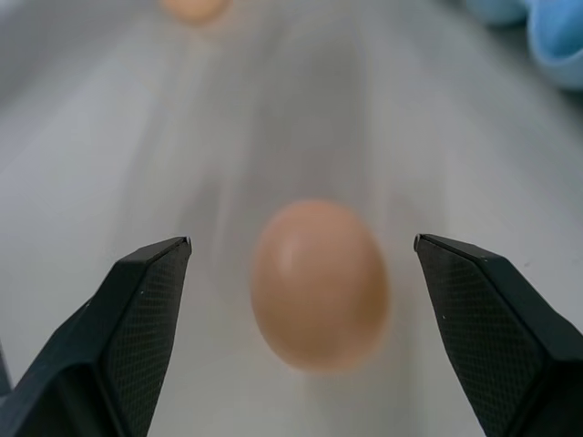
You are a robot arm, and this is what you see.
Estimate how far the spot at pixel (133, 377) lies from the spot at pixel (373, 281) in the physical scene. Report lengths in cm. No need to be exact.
6 centimetres
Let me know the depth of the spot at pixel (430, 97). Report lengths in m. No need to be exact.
0.15 metres
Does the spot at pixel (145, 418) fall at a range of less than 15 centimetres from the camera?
yes
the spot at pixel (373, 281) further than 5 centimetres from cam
yes
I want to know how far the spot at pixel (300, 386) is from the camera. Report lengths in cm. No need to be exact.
9 centimetres
